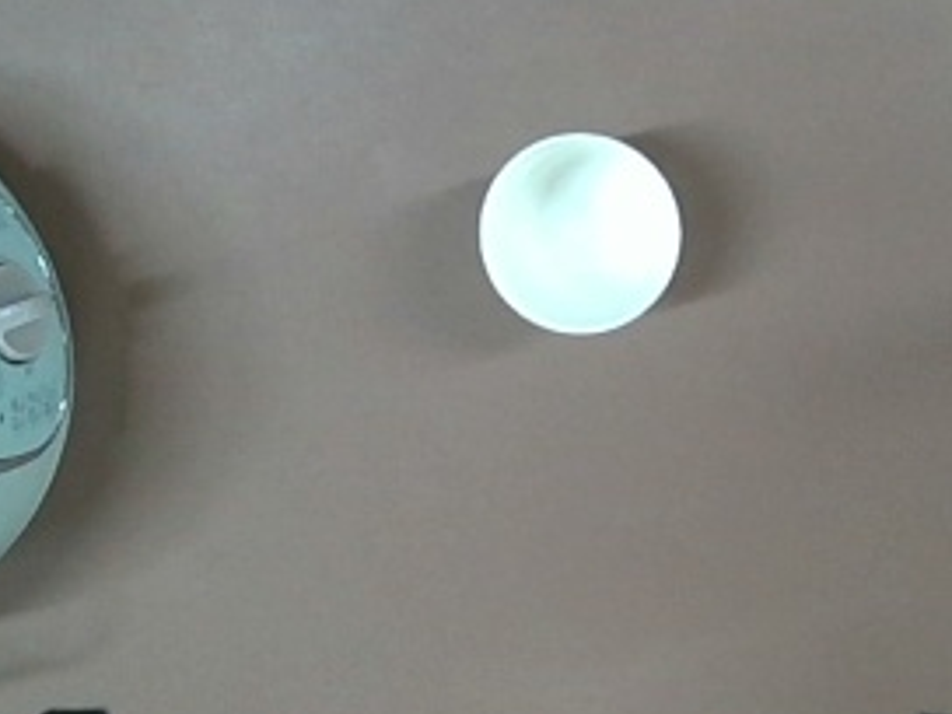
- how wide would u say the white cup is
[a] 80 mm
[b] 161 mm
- [a] 80 mm
